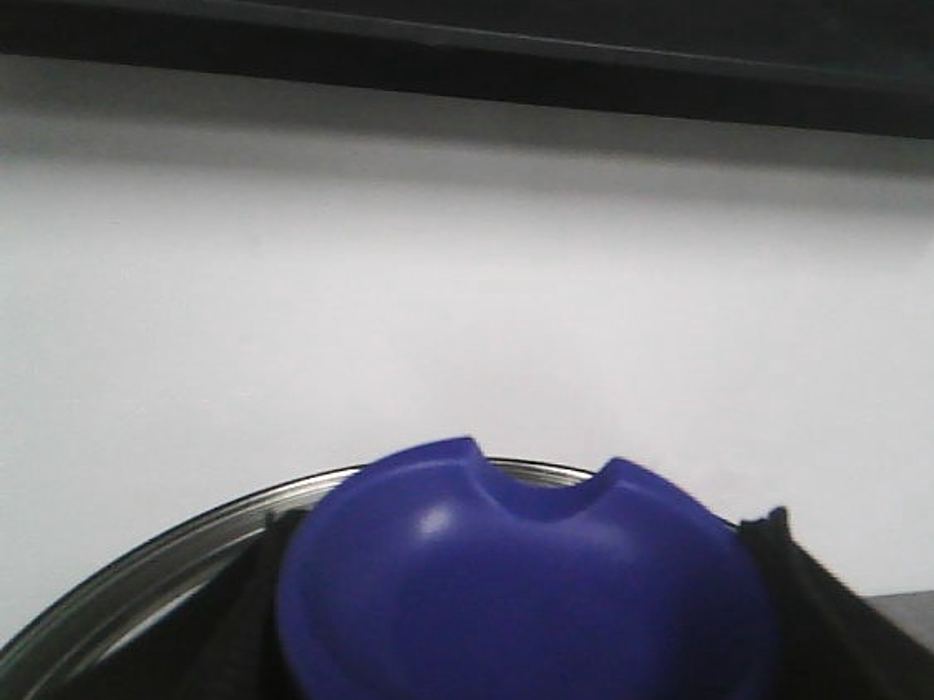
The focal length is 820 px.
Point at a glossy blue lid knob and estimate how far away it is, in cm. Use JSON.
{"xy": [515, 606], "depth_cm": 10.8}
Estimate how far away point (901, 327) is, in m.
0.461
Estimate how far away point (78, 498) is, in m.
0.376
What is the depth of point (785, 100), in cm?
32.0
